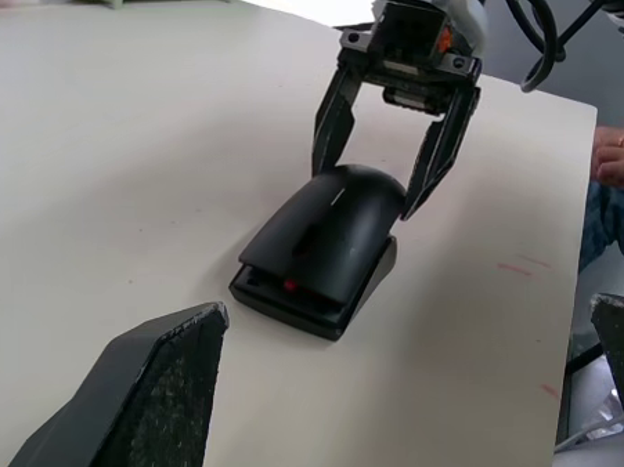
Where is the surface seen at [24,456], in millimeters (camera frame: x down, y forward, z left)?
(25, 61, 32)

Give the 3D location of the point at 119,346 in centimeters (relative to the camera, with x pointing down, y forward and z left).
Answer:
(1.6, 7.6, 2.6)

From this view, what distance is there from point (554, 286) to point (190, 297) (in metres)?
0.201

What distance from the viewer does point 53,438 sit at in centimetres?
6.1

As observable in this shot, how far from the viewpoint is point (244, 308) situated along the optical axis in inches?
9.56

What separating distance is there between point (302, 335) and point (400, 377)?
0.150 ft

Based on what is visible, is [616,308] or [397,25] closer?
[616,308]

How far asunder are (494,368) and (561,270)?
0.381 feet

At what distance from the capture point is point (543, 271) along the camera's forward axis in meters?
0.311

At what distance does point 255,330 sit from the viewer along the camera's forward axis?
9.09 inches

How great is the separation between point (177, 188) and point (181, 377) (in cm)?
25.8

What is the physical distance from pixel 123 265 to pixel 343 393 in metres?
0.119

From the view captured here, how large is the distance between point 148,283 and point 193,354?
0.171 m

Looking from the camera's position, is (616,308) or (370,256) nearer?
(616,308)

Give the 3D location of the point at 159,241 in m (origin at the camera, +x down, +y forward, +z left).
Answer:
(0.004, 0.278, 0.075)

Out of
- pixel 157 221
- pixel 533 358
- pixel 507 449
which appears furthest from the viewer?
pixel 157 221

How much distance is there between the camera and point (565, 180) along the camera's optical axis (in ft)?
1.489

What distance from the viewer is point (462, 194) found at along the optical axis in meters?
0.388

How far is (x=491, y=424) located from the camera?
0.203m

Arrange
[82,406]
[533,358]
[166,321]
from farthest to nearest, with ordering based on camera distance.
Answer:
[533,358] > [166,321] > [82,406]

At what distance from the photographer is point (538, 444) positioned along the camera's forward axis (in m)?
0.199

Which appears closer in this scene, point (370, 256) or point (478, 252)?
point (370, 256)

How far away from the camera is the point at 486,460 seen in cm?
18.9
